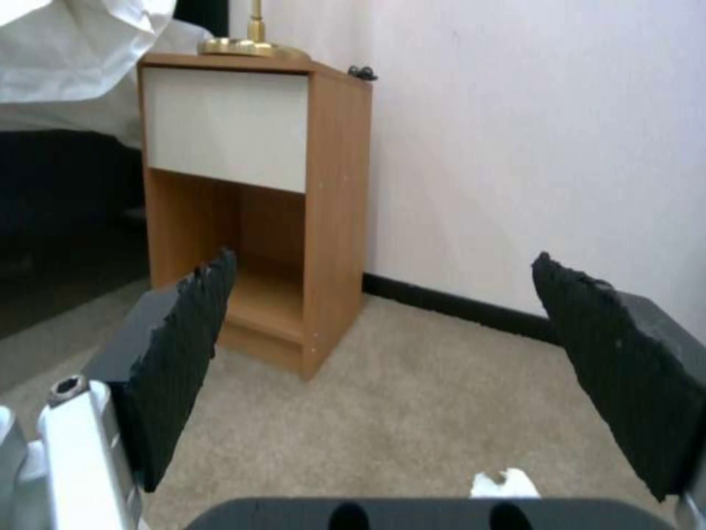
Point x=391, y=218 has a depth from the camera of 99.1 cm.
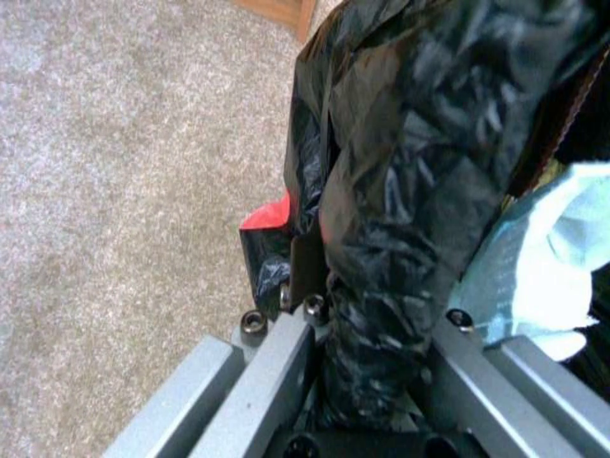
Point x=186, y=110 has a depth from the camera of 37.9 cm.
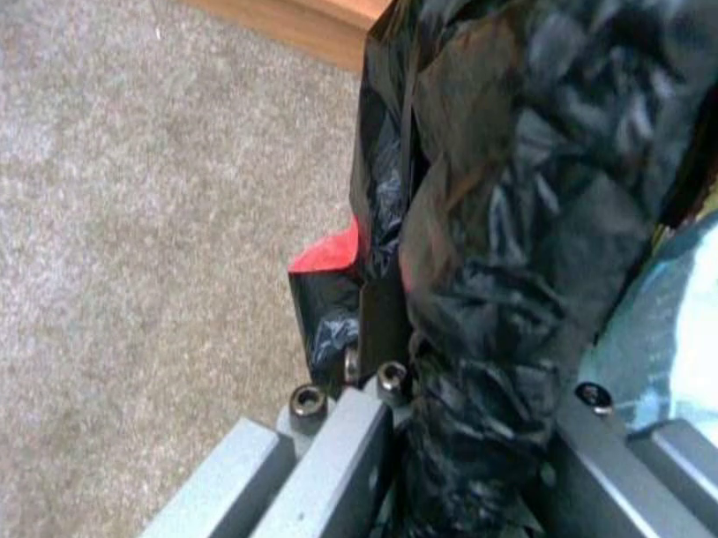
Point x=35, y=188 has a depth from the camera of 38.8 cm.
